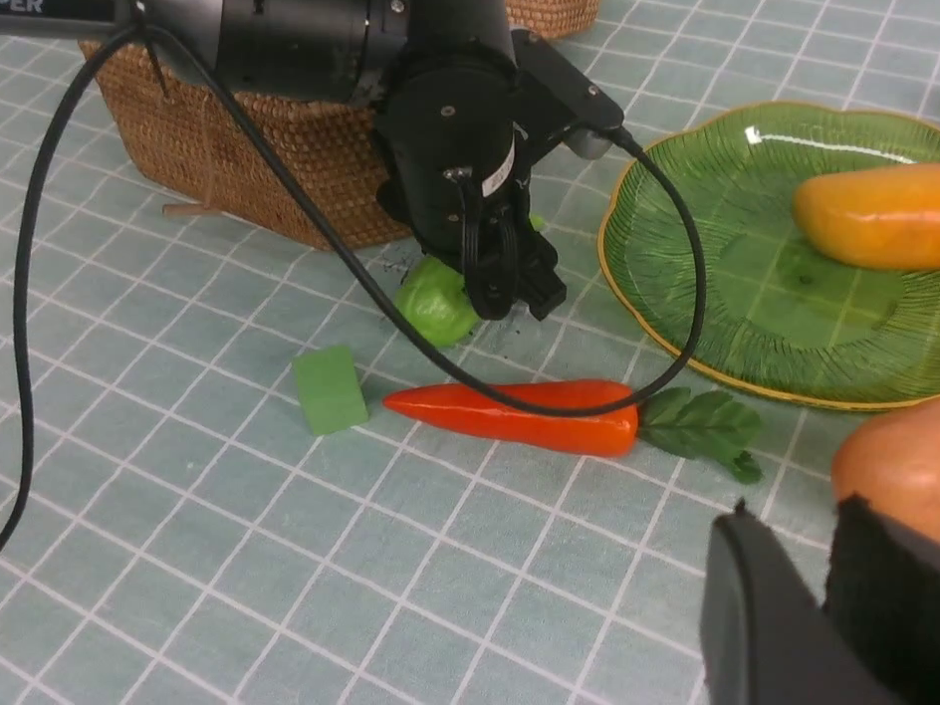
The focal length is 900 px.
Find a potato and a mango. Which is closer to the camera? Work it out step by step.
Potato: pixel (931, 459), depth ≈ 40.5 cm
Mango: pixel (914, 218), depth ≈ 50.2 cm
Compare the depths: 40.5 < 50.2
Closer: potato
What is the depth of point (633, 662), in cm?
42.6
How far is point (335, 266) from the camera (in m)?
0.617
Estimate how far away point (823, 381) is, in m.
0.512
